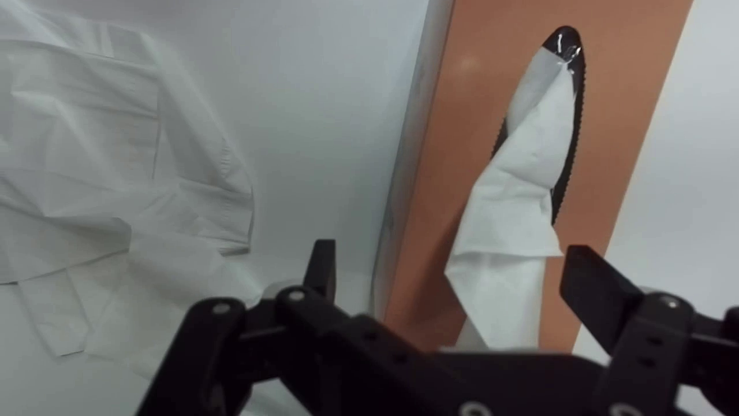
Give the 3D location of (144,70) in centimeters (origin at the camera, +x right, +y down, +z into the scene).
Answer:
(-17.2, -10.5, 32.0)

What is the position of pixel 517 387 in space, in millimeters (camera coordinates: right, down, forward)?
(29, 36, 86)

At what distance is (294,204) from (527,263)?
202 millimetres

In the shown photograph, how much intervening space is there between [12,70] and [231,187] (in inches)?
6.99

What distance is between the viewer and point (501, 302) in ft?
0.690

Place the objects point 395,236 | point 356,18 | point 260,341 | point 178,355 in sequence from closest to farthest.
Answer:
point 178,355 → point 260,341 → point 395,236 → point 356,18

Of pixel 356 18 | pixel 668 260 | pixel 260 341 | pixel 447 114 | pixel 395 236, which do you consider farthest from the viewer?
pixel 668 260

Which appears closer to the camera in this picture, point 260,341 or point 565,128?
point 260,341

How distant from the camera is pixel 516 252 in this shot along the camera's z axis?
0.684 ft

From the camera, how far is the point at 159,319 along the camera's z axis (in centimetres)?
37.5

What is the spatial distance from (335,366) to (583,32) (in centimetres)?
20.4

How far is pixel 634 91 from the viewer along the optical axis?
219mm

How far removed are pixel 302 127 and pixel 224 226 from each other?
0.337 ft

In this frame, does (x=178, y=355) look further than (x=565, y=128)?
No

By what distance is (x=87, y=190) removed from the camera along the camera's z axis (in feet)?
1.046

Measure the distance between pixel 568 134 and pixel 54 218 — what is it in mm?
339

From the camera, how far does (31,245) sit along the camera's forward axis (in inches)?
13.58

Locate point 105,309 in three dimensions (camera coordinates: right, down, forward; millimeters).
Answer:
(-232, 87, 370)

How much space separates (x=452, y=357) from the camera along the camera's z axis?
0.310 feet

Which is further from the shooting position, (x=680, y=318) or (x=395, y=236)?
(x=395, y=236)

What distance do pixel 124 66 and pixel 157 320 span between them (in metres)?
0.214

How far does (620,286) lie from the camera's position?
5.00 inches

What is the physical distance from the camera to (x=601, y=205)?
232mm
